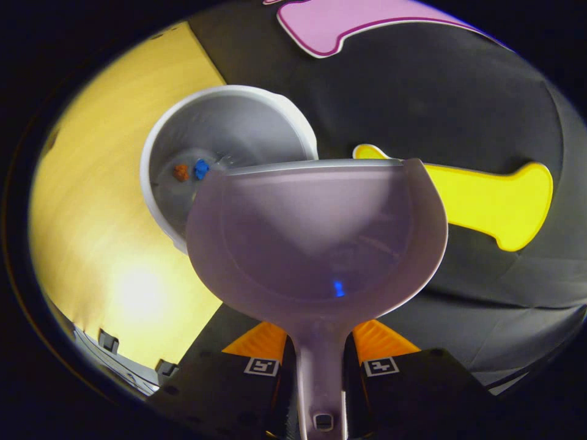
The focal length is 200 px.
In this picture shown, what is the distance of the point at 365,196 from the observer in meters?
0.162

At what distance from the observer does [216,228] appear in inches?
6.84

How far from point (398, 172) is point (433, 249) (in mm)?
85

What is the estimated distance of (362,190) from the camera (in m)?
0.162

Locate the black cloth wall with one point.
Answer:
(447, 92)

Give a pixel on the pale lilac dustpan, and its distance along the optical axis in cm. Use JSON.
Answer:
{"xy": [320, 238], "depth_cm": 16.4}

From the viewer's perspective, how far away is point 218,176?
176 millimetres

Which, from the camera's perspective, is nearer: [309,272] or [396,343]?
[396,343]

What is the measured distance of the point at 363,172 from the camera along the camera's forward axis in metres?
0.160

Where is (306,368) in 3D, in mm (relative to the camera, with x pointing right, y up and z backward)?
(3, -87, -73)

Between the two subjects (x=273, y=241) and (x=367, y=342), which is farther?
(x=273, y=241)

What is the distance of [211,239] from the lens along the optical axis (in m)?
0.162

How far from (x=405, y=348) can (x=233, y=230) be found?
17.2cm

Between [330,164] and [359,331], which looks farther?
[330,164]

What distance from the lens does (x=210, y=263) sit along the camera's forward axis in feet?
0.463

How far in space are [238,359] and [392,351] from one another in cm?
7.9

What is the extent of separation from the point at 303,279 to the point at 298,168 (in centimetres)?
10.8

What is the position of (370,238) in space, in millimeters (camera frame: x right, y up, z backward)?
(65, -18, -157)

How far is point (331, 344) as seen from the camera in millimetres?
89

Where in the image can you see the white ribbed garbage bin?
(221, 134)

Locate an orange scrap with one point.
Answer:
(180, 171)
